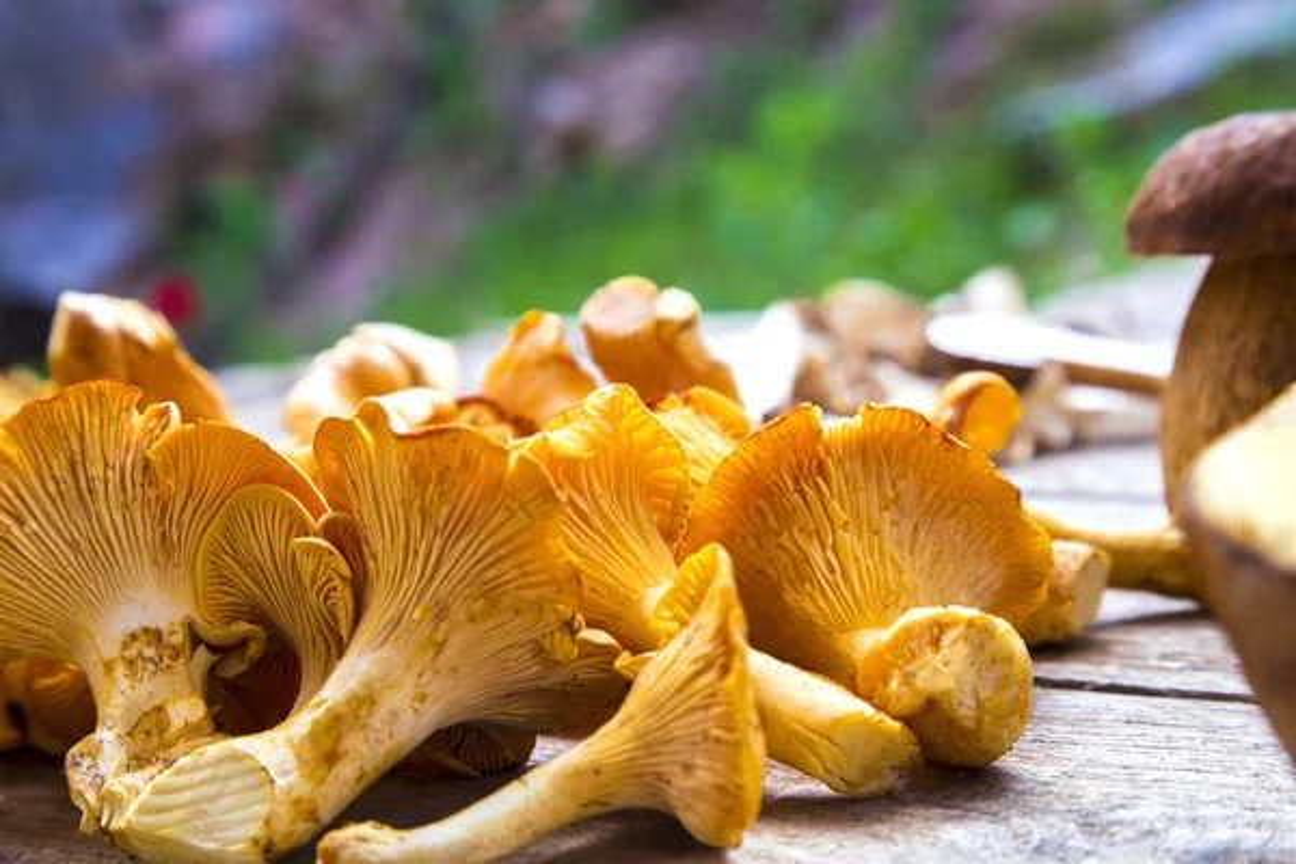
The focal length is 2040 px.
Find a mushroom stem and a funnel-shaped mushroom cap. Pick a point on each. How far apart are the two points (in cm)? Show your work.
Mushroom stem: at (139, 711), depth ≈ 31.1 cm
Funnel-shaped mushroom cap: at (862, 532), depth ≈ 33.0 cm
Difference across the image ≈ 11.5 cm
Depth difference = 33.0 − 31.1 = 1.9 cm
Distance = √(difference across the image² + depth difference²) = √(11.5² + 1.9²) = 11.7 cm
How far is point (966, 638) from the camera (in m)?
0.31
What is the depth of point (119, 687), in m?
0.31
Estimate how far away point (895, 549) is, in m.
0.33
